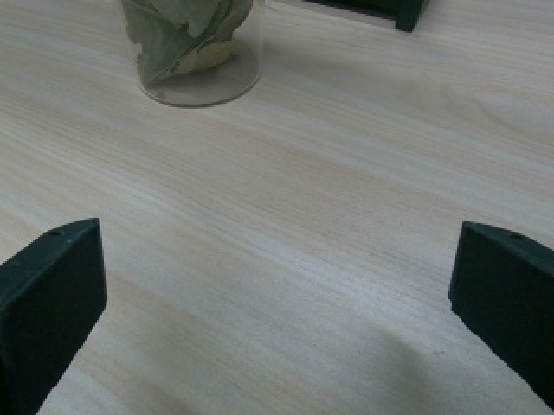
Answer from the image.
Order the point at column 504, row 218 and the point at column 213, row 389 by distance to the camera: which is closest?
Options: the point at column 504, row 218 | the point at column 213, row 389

the point at column 213, row 389

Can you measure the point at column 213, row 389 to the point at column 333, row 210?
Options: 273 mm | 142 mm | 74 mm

74 mm

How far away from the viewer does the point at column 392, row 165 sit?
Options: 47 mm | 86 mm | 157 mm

157 mm

